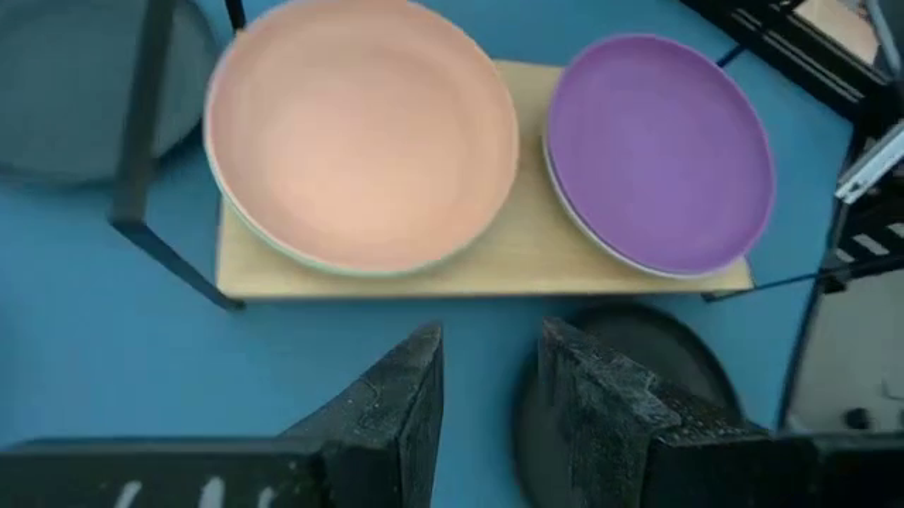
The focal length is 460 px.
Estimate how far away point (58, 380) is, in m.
0.285
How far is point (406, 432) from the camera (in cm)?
6.1
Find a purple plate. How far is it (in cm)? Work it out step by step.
Location: (660, 168)
Edges: (569, 66), (751, 247)
Apparent size = sqrt((751 - 569)^2 + (247 - 66)^2) = 257 px
Actual size: about 19.4 cm
Distance from the camera = focal length * actual size / apparent size = 460 * 19.4 / 257 = 34.7 cm
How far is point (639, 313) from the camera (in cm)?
37.6
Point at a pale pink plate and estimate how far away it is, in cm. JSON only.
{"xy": [362, 122], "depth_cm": 32.4}
